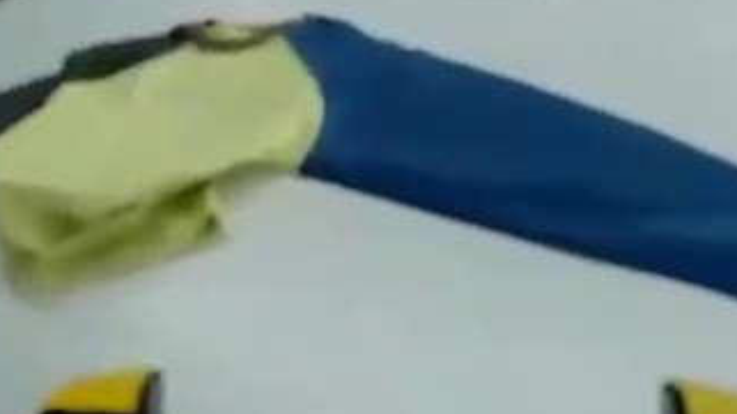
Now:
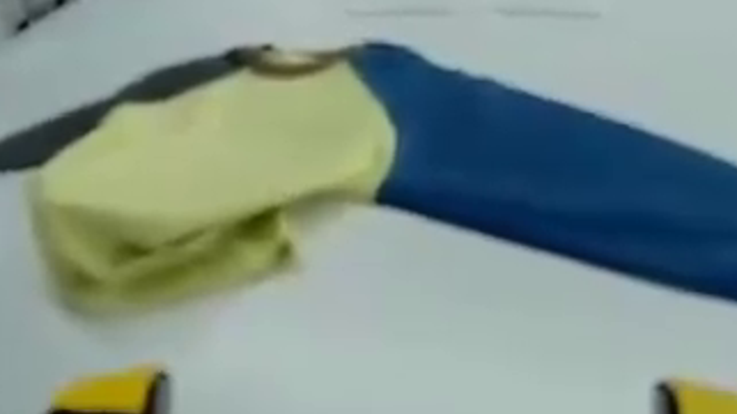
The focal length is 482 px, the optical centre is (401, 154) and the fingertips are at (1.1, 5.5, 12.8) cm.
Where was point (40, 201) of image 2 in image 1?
out of view
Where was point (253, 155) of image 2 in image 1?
[188, 130]
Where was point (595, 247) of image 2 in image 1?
[521, 220]
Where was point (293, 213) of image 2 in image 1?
[221, 187]
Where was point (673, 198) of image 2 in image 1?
[603, 172]
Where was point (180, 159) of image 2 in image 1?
[117, 136]
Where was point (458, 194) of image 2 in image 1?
[384, 166]
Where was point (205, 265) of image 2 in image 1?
[137, 239]
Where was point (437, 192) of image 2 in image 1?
[363, 164]
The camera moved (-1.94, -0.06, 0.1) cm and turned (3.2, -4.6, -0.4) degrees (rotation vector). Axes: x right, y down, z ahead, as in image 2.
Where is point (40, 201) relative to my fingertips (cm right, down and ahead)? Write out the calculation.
In image 1: out of view, so can't triangulate
Depth ≈ 21.9 cm
Right of the camera ≈ -20.7 cm
Down from the camera ≈ 2.7 cm
Offset = (right, down, depth) - fingertips = (-20.7, 2.7, 21.9) - (1.1, 5.5, 12.8) = (-21.8, -2.8, 9.1) cm
Would closing now pinch that exact spot? no
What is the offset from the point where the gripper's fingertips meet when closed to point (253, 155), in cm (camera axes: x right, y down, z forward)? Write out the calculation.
In image 1: (188, 130)
Lens distortion: too large to triangulate
Depth ≈ 32.4 cm
Right of the camera ≈ -10.3 cm
Down from the camera ≈ 0.0 cm
Offset = (right, down, depth) - fingertips = (-10.3, 0.0, 32.4) - (1.1, 5.5, 12.8) = (-11.4, -5.5, 19.6) cm
Would closing now pinch that exact spot? no
